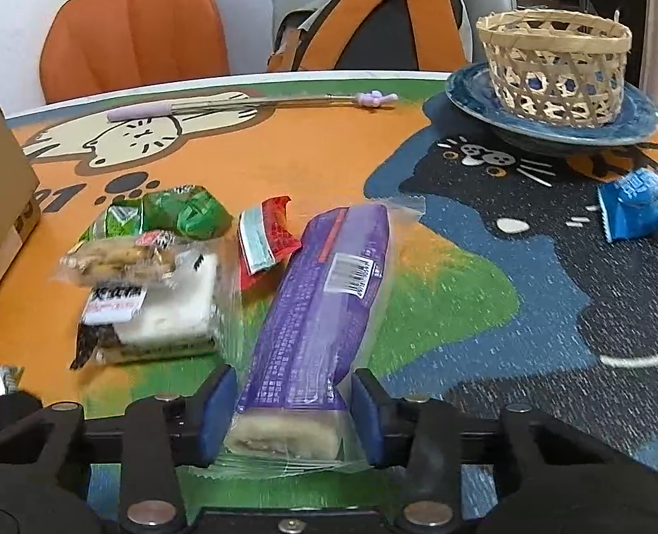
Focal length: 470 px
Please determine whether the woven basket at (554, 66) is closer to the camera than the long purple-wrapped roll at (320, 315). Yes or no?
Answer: no
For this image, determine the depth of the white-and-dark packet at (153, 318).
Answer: 18.8cm
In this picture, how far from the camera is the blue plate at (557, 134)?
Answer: 25.0cm
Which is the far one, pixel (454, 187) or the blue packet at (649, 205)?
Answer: pixel (454, 187)
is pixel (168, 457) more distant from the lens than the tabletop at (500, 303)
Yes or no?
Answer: no
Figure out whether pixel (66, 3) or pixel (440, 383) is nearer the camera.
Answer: pixel (440, 383)
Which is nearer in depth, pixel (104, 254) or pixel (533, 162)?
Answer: pixel (104, 254)
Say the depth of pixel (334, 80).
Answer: 45.3cm
